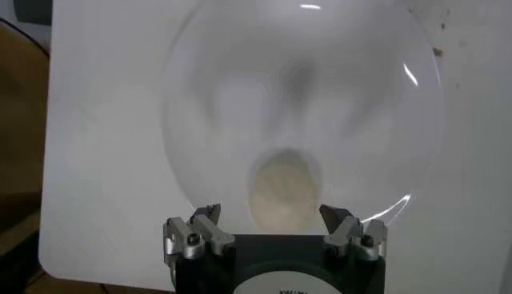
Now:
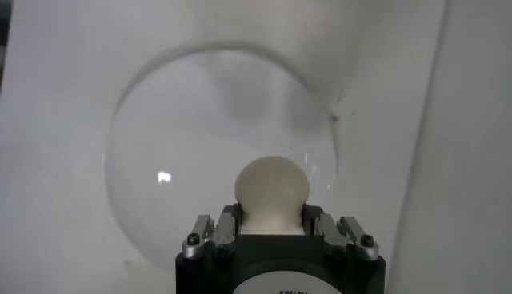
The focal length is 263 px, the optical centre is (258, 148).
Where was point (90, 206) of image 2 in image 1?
[146, 180]
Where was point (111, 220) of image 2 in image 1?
[168, 196]
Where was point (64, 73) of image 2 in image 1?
[118, 37]
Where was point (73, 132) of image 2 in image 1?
[128, 100]
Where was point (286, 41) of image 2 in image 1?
out of view
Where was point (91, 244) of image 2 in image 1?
[148, 220]
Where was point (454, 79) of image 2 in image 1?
out of view
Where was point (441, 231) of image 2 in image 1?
out of view
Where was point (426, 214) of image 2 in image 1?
out of view
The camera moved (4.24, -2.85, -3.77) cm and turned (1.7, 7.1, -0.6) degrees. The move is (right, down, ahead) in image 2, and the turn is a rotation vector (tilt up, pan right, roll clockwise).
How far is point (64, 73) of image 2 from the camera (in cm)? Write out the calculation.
Match in image 1: (118, 37)
Lens distortion: small
With the camera's turn undone = (118, 37) rotated by (-1.7, -7.1, 0.6) degrees = (76, 36)
Disparity in y = 36 - 73 = -37 px
Pixels from centre = 36 - 148 = -112 px
Depth = (focal length · move down - pixels from centre · move ahead) / disparity = (263 · (-2.85) - (-112) · (-3.77)) / (-37) = (-749.55 - 422.24) / (-37) = -1171.79 / (-37) = 31.7 cm
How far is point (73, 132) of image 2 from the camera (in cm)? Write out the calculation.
Match in image 1: (128, 100)
Lens distortion: small
With the camera's turn undone = (128, 100) rotated by (-1.7, -7.1, 0.6) degrees = (86, 103)
Disparity in y = 103 - 132 = -29 px
Pixels from centre = 103 - 148 = -45 px
Depth = (focal length · move down - pixels from centre · move ahead) / disparity = (263 · (-2.85) - (-45) · (-3.77)) / (-29) = (-749.55 - 169.65) / (-29) = -919.2 / (-29) = 31.7 cm
